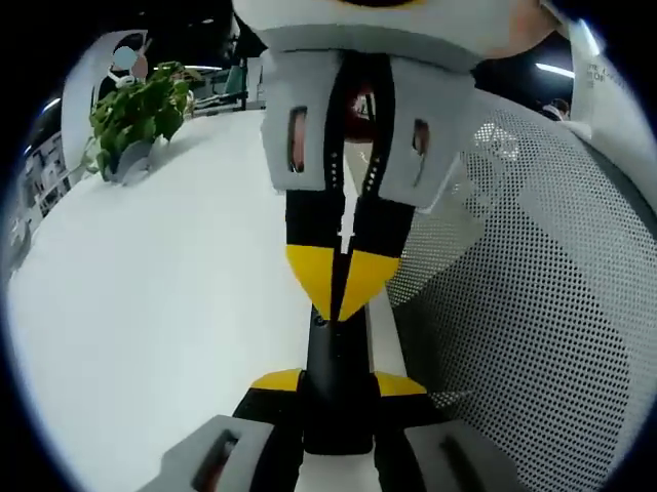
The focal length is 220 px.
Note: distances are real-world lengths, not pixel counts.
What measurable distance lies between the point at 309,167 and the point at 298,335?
0.109m

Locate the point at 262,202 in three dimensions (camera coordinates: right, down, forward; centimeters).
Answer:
(-9.1, -6.8, 24.0)

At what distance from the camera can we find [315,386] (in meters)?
0.094

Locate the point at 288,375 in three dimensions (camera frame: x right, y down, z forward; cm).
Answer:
(-2.4, 5.7, 9.4)

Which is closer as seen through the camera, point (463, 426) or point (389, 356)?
point (463, 426)

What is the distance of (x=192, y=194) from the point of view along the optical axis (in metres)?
0.238

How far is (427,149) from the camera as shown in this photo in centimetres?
7.0

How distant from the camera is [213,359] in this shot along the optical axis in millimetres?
116

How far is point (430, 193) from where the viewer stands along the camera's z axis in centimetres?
8.0

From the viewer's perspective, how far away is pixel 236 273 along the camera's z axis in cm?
16.7

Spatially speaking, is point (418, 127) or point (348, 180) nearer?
point (418, 127)

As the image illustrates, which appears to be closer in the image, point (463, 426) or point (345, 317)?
point (463, 426)

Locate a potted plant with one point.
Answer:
(132, 112)

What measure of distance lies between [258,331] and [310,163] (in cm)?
11.4

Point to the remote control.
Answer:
(337, 359)

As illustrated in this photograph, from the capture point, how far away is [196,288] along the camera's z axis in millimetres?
149

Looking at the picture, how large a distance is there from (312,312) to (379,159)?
106 mm

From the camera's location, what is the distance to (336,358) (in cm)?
10.5

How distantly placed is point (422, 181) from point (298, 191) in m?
0.051
